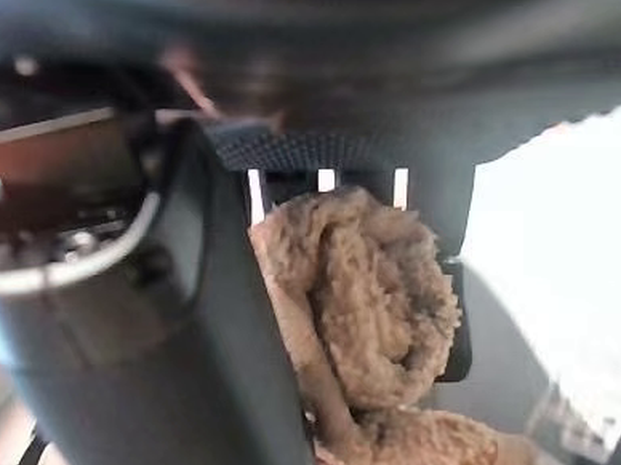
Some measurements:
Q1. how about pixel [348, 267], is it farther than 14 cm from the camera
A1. no

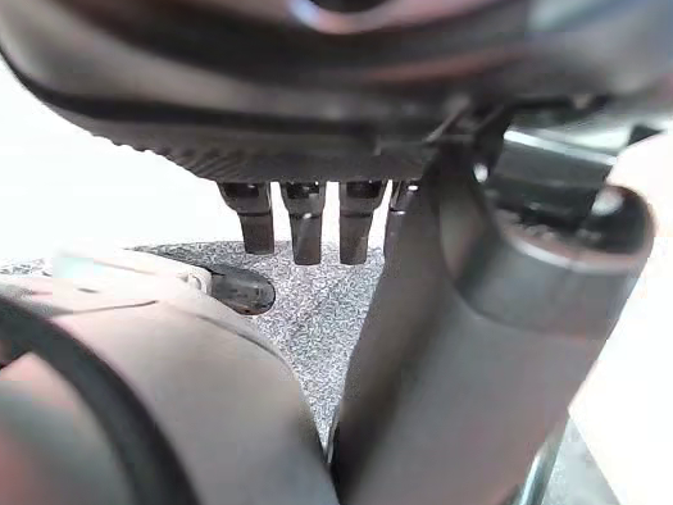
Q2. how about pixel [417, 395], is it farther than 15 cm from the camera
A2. no

